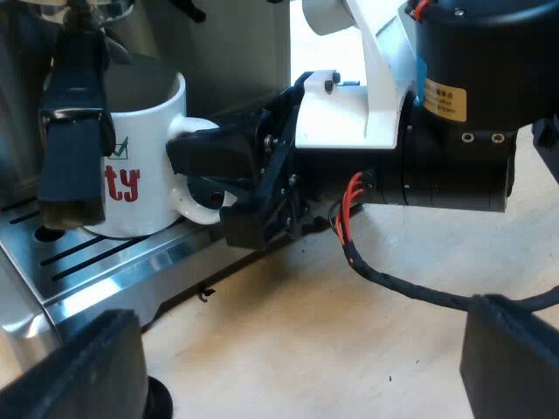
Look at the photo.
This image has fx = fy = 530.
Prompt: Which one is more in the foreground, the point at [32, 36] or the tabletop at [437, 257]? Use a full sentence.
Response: Between the point at [32, 36] and the tabletop at [437, 257], the one that comes first in depth is the point at [32, 36].

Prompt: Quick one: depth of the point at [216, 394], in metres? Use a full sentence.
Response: The estimated depth of the point at [216, 394] from the camera is 0.338 m.

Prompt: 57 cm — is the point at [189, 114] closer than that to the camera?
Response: Yes

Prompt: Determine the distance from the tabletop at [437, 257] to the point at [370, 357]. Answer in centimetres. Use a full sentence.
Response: Taking depth into account, the tabletop at [437, 257] and the point at [370, 357] are 12.4 cm apart.

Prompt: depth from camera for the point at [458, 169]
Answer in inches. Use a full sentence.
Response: The z-distance from the camera to the point at [458, 169] is 9.8 in.

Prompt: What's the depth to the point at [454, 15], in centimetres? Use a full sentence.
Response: In this image, the depth of the point at [454, 15] is roughly 20.6 cm.

